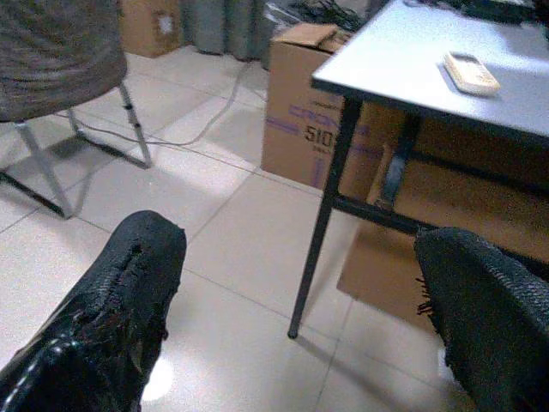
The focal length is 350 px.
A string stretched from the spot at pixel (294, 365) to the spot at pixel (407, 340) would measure 315 mm.
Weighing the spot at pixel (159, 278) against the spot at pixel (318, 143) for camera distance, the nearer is the spot at pixel (159, 278).
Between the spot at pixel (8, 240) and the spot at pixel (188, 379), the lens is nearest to the spot at pixel (188, 379).
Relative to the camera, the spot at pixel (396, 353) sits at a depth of 901 mm.
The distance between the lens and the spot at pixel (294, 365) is 862 mm.
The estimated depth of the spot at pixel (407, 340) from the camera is 926 mm.
